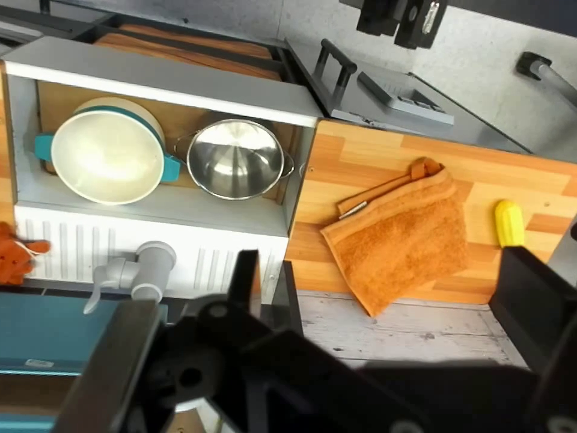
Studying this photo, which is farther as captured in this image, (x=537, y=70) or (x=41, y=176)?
(x=537, y=70)

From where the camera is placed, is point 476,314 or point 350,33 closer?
point 476,314

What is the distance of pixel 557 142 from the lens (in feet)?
4.045

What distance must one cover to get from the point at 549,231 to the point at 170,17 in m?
0.843

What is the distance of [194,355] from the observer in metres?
0.102

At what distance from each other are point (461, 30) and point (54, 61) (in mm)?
918

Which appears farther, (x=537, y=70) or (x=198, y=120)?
(x=537, y=70)

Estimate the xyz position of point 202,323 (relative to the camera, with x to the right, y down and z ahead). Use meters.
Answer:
(-0.021, 0.027, 0.110)

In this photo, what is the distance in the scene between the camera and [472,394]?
0.082 meters

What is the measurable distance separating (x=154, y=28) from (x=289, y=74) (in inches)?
12.08

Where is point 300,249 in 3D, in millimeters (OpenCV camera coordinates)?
(17, 45, 588)

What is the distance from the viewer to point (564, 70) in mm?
1121

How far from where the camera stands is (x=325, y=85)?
2.066ft

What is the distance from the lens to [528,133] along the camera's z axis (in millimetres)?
1207

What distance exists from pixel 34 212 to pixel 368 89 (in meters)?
0.496

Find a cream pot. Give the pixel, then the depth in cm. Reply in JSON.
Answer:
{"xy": [107, 156], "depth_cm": 57.8}

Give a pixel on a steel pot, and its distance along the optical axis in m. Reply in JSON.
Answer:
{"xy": [235, 160], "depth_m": 0.596}

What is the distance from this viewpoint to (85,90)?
54.4 centimetres

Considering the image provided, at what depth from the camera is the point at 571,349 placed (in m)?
0.085
